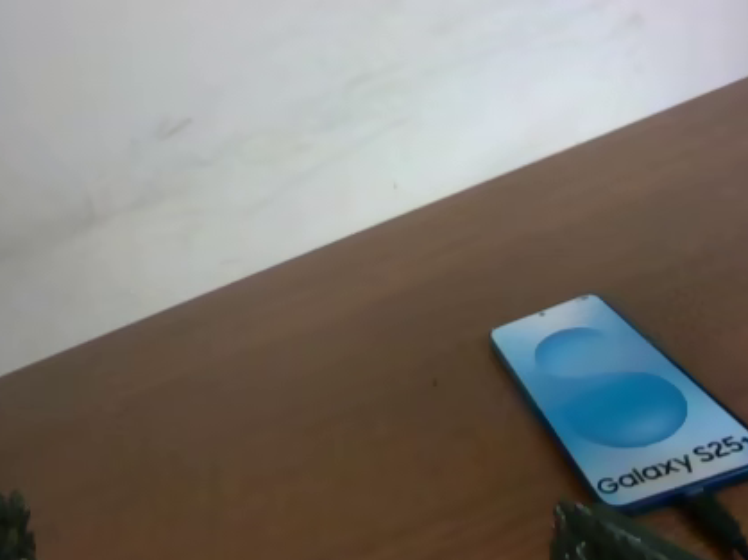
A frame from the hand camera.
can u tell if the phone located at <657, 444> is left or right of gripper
Easy: right.

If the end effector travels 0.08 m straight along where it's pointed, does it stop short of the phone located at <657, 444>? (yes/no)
yes

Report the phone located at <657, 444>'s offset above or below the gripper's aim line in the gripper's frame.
It's 0.100 m down in the gripper's frame.

